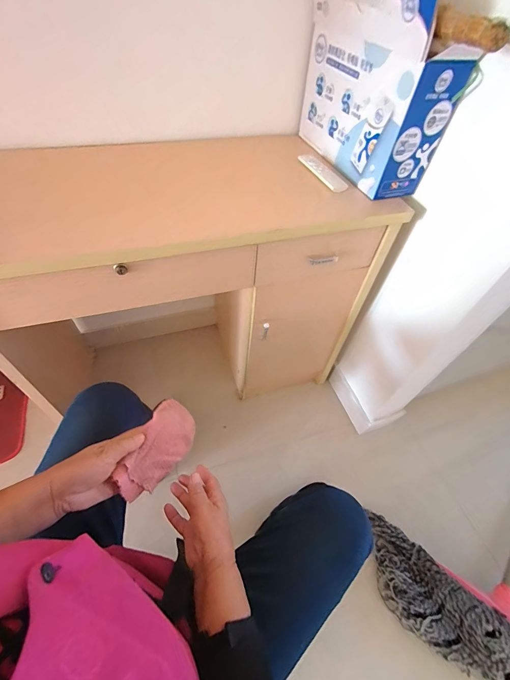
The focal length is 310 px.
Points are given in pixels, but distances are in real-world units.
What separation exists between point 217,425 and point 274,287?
55.7 cm

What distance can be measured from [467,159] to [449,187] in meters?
0.066

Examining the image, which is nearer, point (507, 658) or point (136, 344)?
point (507, 658)

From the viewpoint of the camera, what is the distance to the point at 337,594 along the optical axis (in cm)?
44.4

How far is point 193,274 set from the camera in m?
0.579

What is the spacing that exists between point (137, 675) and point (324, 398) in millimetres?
987

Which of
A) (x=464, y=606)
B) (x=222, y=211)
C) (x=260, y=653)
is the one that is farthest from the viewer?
(x=464, y=606)

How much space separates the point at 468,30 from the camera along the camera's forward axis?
40.0cm

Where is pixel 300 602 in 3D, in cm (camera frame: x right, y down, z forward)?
(6.2, 35.5, 42.2)

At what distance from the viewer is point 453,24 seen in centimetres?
41.1

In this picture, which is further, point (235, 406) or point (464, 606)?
point (235, 406)

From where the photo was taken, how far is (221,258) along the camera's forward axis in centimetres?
56.8

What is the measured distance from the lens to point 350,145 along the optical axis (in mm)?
634

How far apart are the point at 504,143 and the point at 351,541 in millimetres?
903

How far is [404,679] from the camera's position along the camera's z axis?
0.699 m

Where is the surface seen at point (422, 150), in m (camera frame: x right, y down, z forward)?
(0.305, -0.344, 0.566)

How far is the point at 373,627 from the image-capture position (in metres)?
0.759

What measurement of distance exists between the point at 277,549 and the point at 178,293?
1.519 ft

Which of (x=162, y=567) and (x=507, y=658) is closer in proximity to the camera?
(x=162, y=567)

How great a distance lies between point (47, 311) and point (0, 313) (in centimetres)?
6.5

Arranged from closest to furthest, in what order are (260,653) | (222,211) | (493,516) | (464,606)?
(260,653) → (222,211) → (464,606) → (493,516)

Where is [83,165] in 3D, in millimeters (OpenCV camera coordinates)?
(-346, -352, 628)

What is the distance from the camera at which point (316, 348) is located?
940mm
